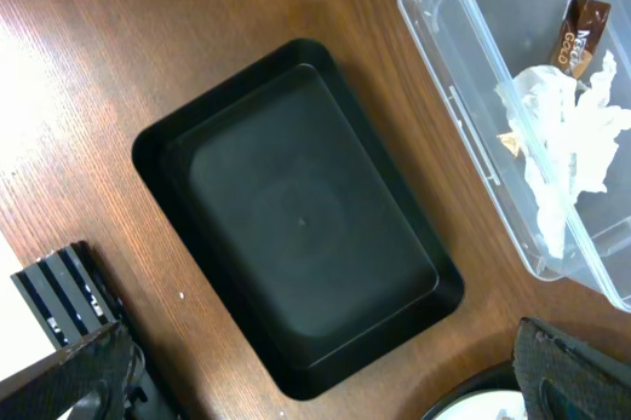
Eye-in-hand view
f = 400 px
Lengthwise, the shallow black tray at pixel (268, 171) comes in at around 27.9 centimeters.
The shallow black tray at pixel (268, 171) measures 19.7 centimeters across.
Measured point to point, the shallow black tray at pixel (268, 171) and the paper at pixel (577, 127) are 27.5 centimeters apart.
